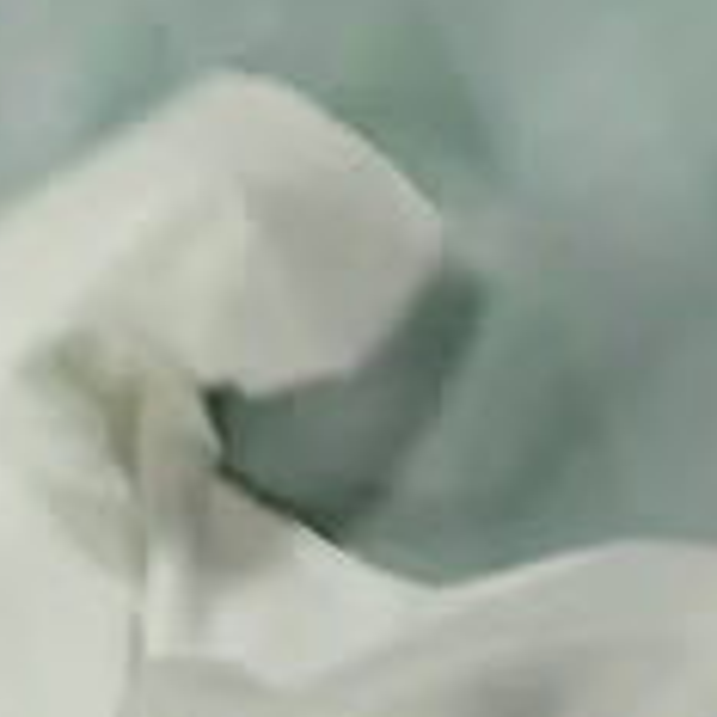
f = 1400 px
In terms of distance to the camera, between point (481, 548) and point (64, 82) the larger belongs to point (64, 82).
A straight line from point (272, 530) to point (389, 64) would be 111 millimetres long.
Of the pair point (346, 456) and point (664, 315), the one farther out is point (346, 456).
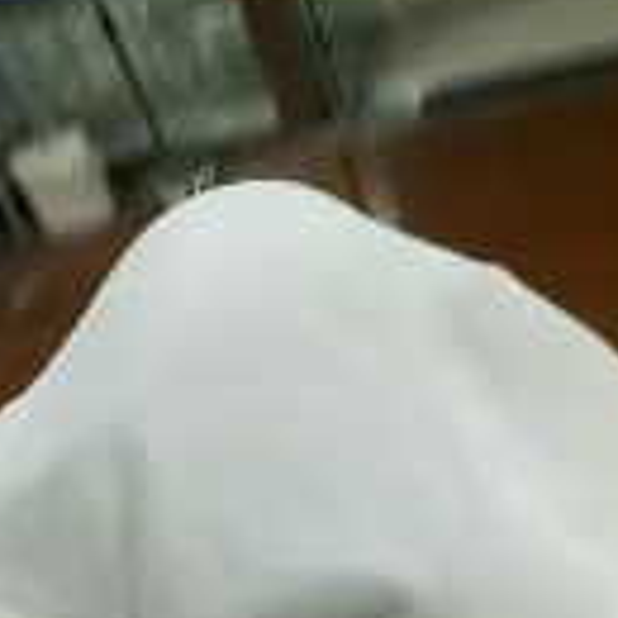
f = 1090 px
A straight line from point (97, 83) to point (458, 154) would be 1314 millimetres long.
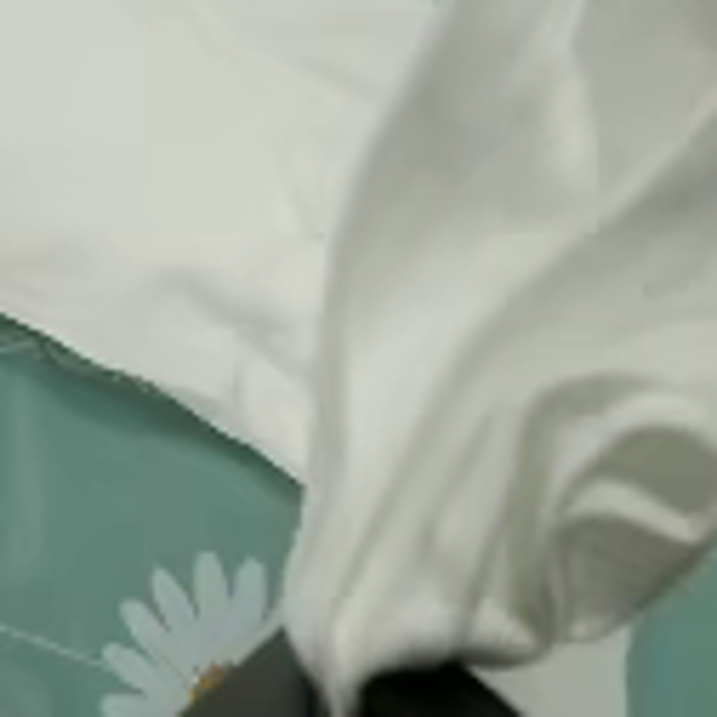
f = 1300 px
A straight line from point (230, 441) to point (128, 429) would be 45 millimetres long.
